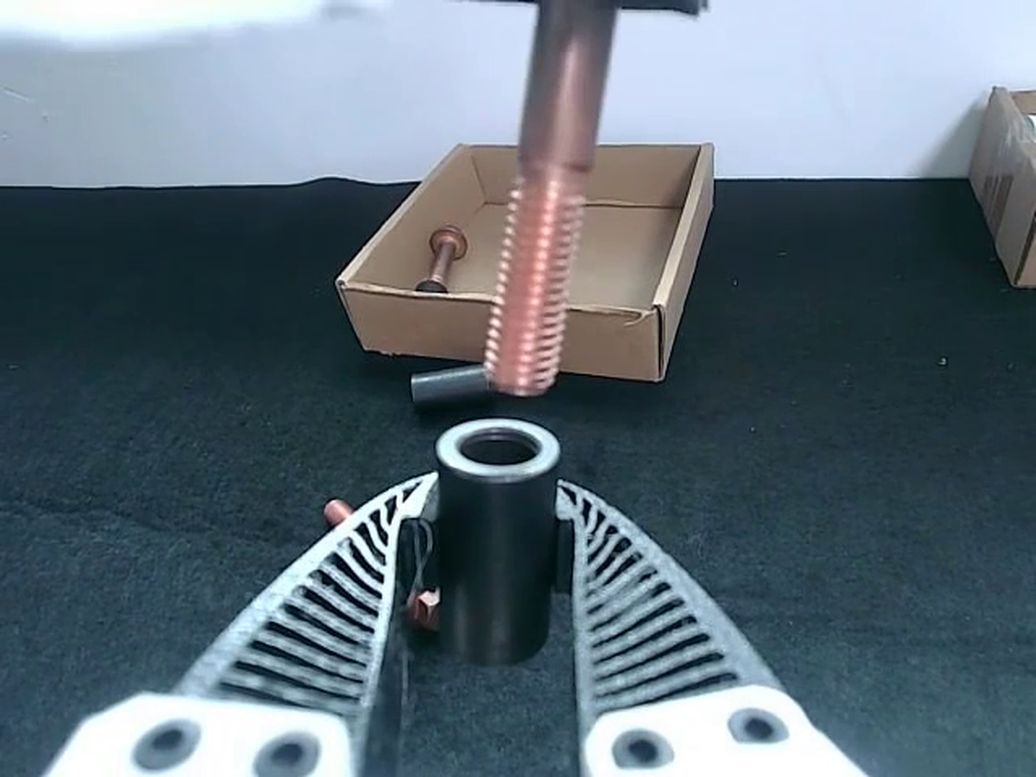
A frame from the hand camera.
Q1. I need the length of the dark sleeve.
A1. I make the dark sleeve about 4.1 cm.

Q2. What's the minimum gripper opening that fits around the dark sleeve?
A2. The dark sleeve: about 2.0 cm.

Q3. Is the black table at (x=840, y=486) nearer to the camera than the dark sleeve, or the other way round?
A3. The dark sleeve is closer to the camera.

